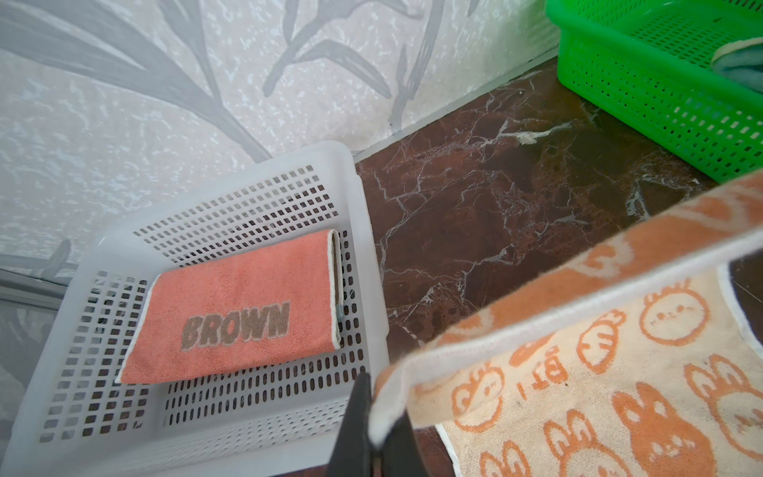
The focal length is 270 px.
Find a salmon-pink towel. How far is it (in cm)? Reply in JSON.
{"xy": [247, 310], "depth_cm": 32.7}
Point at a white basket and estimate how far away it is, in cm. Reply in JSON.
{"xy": [263, 207], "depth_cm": 33.6}
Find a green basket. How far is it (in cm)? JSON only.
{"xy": [637, 48], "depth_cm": 23.8}
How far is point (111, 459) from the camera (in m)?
0.266
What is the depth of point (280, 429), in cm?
22.0
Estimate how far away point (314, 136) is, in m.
0.401
